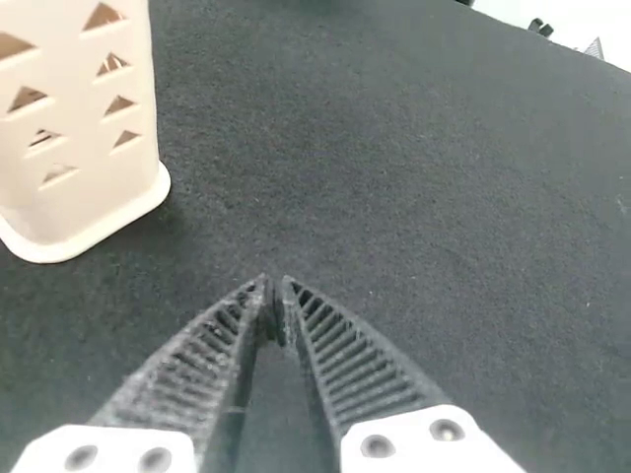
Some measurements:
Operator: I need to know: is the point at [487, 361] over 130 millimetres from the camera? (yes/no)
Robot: Yes.
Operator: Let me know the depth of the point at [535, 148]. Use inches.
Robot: About 11.6 inches.
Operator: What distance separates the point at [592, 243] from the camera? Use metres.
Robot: Depth: 0.256 metres.
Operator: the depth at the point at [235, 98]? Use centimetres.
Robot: I'd estimate 26.2 centimetres.
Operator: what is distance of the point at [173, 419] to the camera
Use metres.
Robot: I'd say 0.084 metres.
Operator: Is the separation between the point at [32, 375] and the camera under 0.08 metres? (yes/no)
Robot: No.
